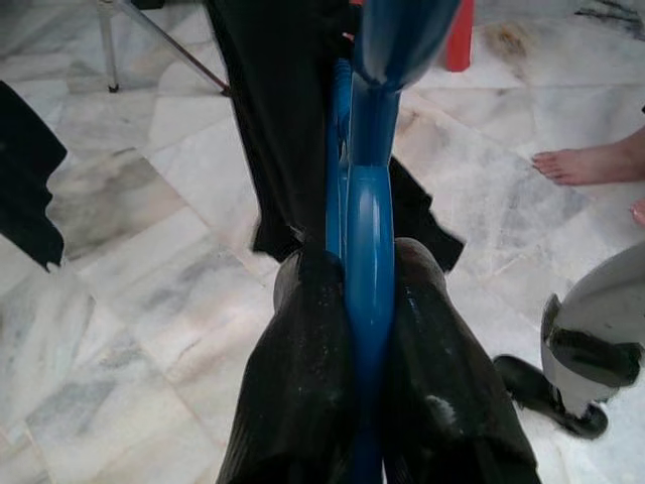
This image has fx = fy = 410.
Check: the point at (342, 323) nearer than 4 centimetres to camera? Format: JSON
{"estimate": false}

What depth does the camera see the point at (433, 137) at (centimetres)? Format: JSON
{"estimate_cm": 104.2}

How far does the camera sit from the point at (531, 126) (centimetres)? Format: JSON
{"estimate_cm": 102.0}

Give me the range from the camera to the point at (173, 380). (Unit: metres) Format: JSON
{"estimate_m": 0.836}

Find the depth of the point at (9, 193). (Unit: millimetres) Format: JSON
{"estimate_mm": 885}

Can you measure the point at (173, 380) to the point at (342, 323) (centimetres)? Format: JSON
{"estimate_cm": 87.7}

